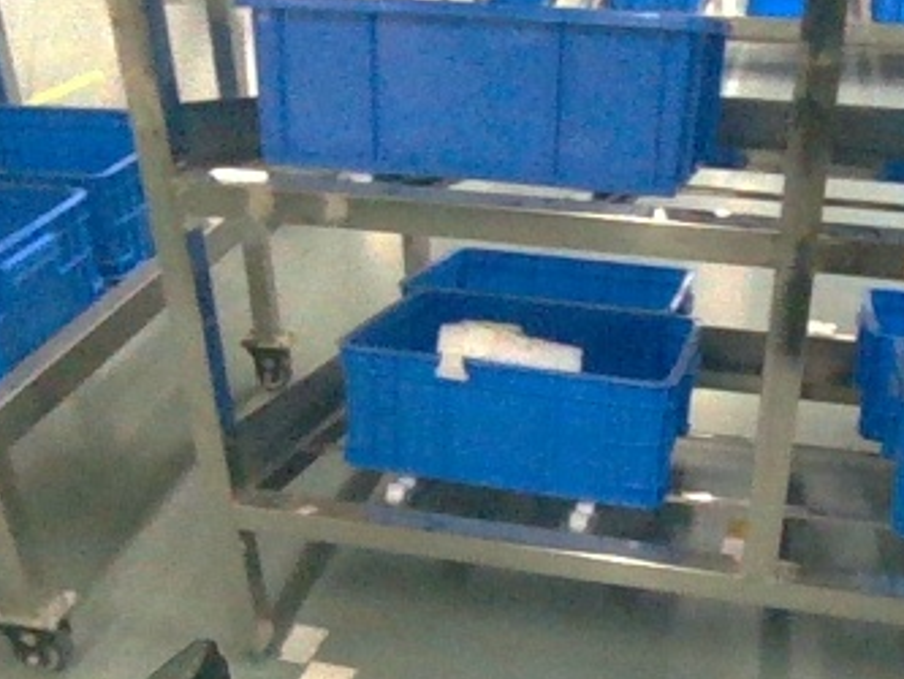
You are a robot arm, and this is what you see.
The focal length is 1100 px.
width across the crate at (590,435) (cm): 42
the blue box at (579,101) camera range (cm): 106
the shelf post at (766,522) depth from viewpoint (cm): 119
